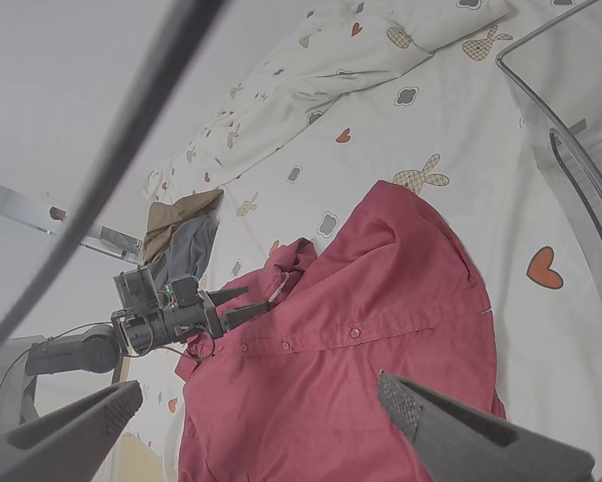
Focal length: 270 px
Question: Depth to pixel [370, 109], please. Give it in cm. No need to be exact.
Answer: 49 cm.

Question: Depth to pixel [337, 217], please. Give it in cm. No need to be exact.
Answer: 45 cm.

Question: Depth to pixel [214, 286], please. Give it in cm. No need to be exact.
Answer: 68 cm.

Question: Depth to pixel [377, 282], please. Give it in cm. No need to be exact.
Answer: 32 cm.

